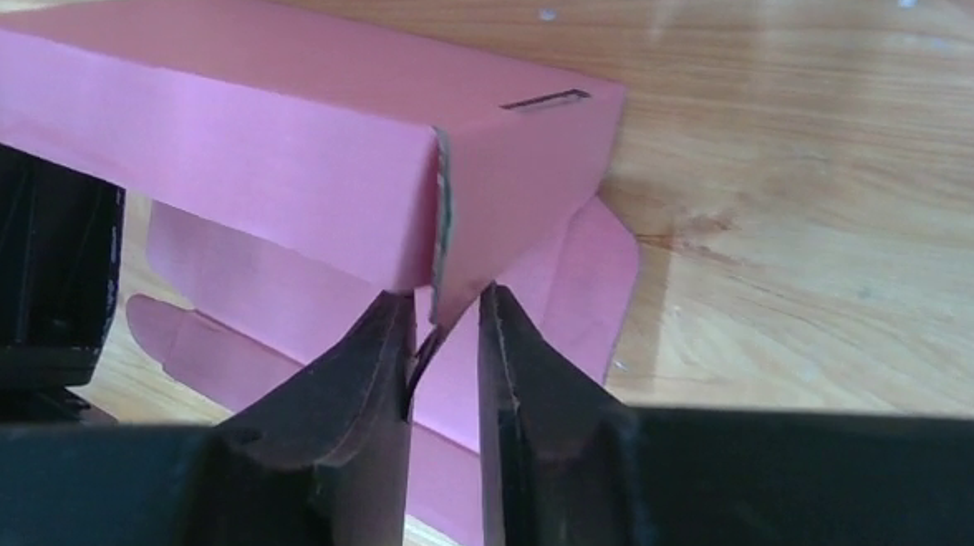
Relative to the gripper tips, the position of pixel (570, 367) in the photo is lower.
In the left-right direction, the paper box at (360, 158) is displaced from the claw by 0.7 cm left.
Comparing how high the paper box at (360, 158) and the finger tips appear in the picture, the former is higher.
